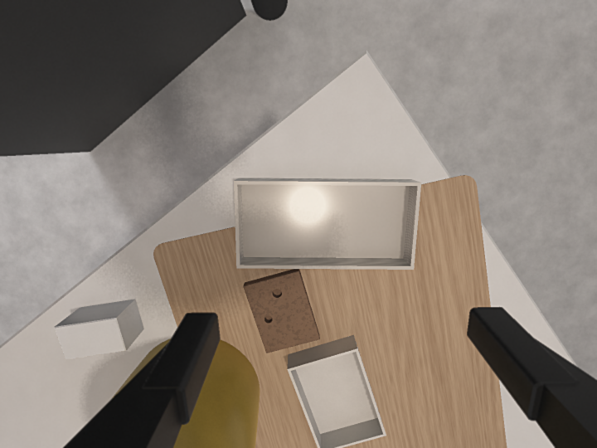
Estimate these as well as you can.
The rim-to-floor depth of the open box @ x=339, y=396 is 2 cm.
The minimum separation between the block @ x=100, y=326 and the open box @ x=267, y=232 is 9 cm.
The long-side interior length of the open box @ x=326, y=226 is 13 cm.
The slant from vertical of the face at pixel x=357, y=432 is 0°.
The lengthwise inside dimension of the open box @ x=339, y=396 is 8 cm.
